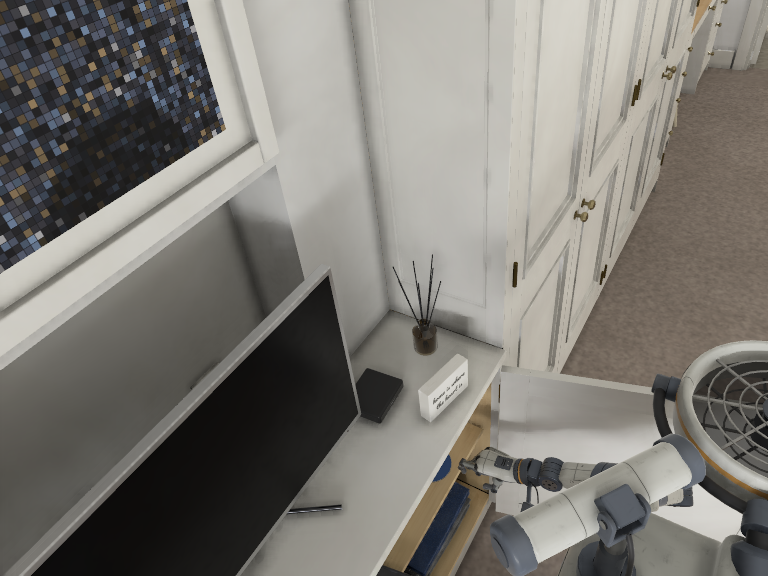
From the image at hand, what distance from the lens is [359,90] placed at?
1.198 meters

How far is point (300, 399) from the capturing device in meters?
1.056

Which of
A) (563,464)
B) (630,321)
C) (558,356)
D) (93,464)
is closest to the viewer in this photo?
(93,464)

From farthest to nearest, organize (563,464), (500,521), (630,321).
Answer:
(630,321) > (563,464) > (500,521)

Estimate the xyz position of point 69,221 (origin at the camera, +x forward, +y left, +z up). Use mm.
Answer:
(718, 381, 81)

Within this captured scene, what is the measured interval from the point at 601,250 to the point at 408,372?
1.232 metres

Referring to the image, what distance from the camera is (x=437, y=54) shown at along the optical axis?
3.487 ft

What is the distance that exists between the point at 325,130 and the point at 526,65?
1.270 feet

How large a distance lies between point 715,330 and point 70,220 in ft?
8.262

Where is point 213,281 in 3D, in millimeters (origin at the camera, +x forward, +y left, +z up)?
(1225, 353, 13)

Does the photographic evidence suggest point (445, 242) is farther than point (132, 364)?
Yes

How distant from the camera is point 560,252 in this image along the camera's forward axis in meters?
1.702

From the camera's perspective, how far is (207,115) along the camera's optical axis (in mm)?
852

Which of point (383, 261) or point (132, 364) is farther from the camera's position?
point (383, 261)

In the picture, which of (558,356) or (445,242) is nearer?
(445,242)

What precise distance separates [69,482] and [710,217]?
10.161 ft

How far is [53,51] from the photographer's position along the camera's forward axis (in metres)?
0.647

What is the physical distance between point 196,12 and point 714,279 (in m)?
2.636

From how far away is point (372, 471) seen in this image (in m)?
1.234

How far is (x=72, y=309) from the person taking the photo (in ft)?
2.578

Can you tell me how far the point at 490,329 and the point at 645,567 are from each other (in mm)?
671

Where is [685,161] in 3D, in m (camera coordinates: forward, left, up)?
(3.485, -1.774, 0.744)

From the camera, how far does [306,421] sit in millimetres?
1096
